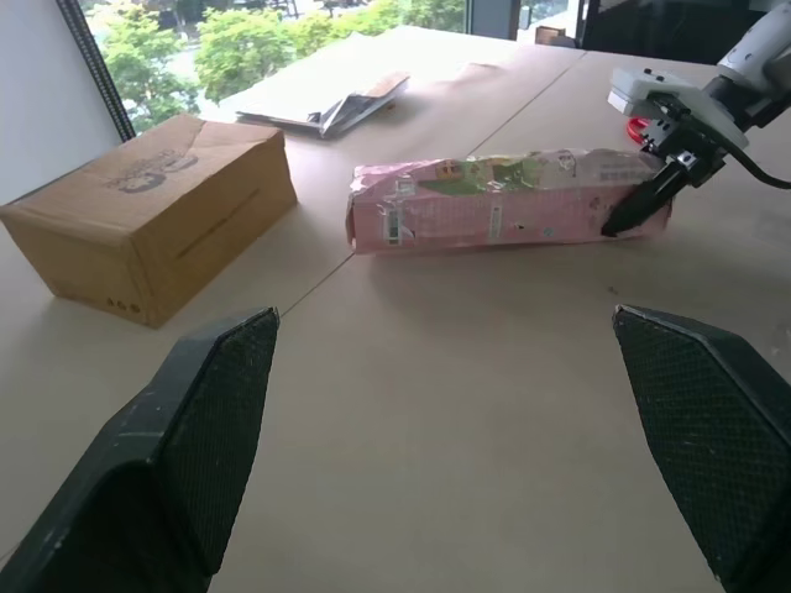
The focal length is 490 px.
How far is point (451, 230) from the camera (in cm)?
39.6
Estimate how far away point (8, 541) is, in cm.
26.2
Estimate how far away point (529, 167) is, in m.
0.38
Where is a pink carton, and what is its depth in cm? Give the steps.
Location: (553, 197)
Edge pixels: (349, 207), (628, 193)
Span in pixels = √((628 - 349)² + (207 - 193)²) = 279 px
Real span ≈ 22.1 cm
Depth = focal length · real span / span in pixels = 490 · 22.1 / 279 = 38.8 cm
